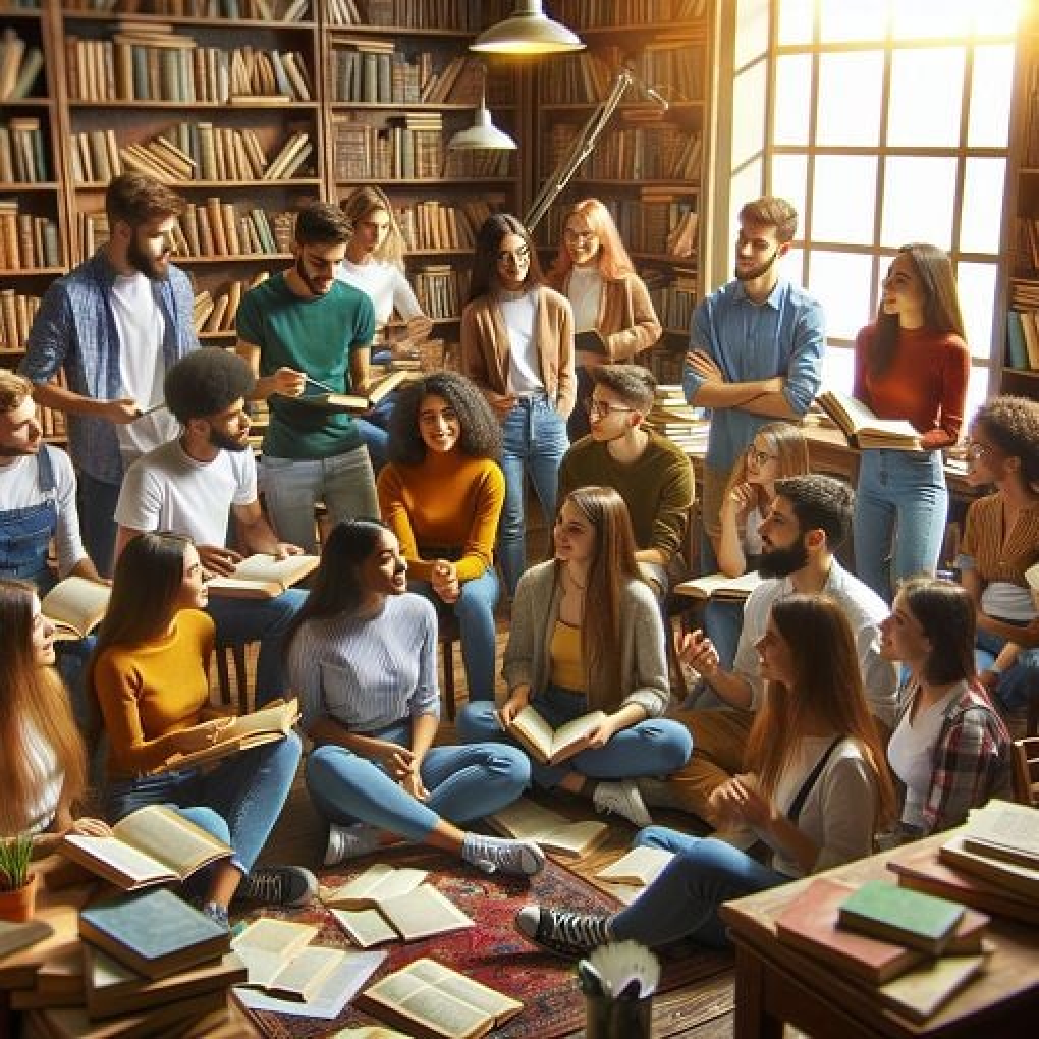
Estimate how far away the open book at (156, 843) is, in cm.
268.9
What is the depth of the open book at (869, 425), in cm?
428.1
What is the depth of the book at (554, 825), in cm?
377.7
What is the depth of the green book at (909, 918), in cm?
214.5
